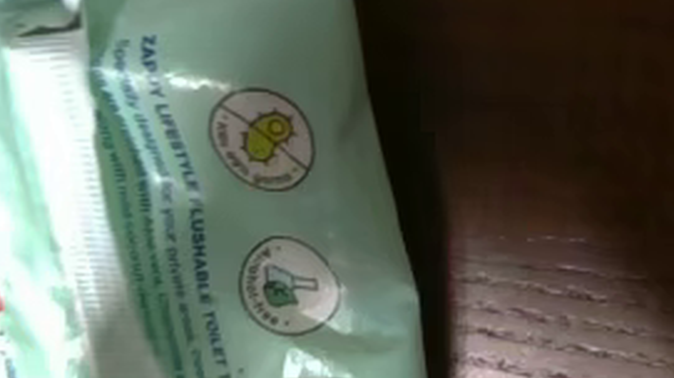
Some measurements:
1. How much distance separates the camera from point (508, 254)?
Point (508, 254) sits about 11.0 centimetres away.
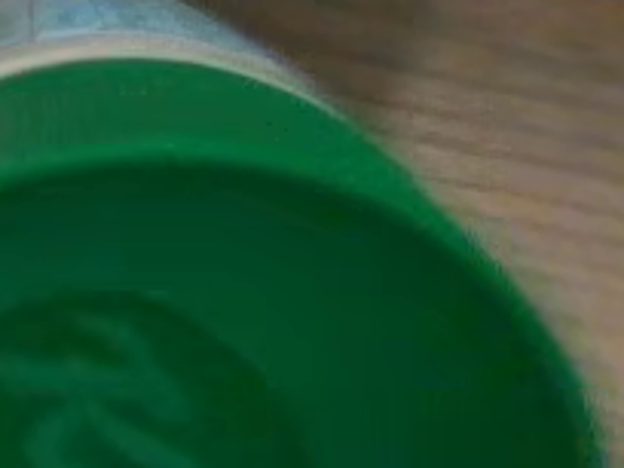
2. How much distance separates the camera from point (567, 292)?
Point (567, 292) sits about 17.0 centimetres away.
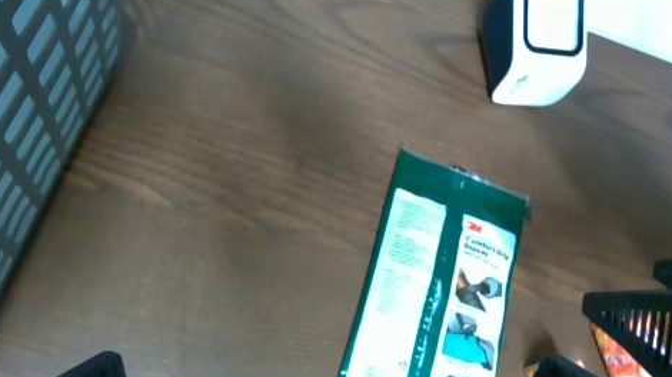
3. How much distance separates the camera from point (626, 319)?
Point (626, 319) sits about 27.6 centimetres away.
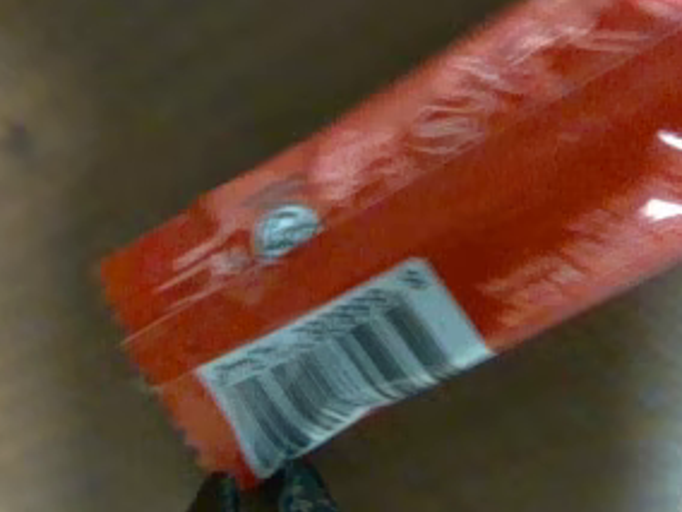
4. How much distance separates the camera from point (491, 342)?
Point (491, 342) sits about 8.0 centimetres away.
